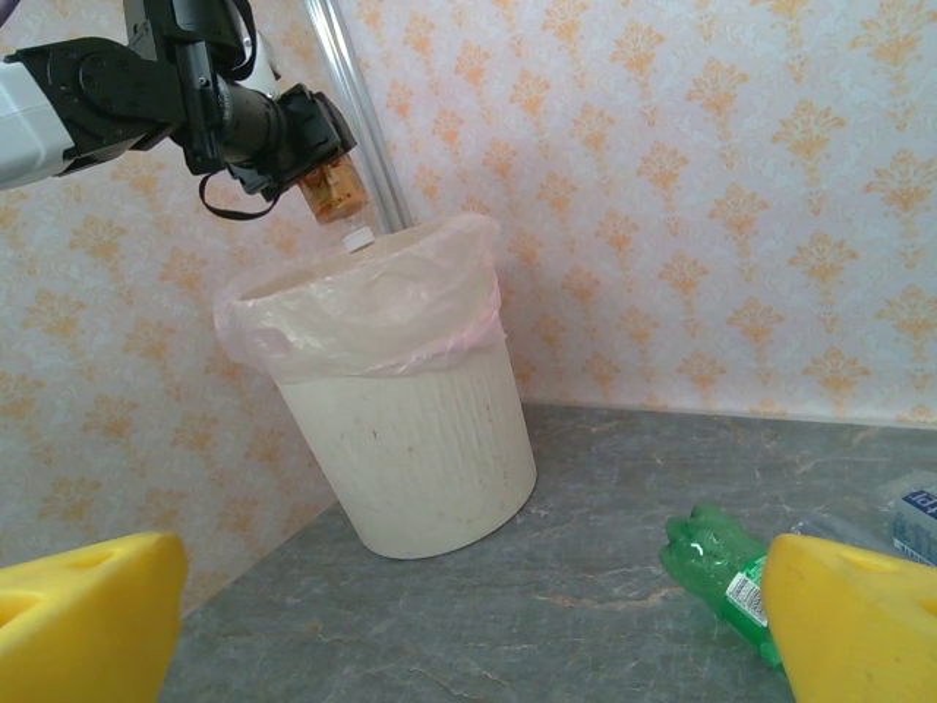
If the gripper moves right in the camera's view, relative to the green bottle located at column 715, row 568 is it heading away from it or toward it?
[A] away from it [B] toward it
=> B
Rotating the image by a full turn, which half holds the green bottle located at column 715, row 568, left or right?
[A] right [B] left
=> A
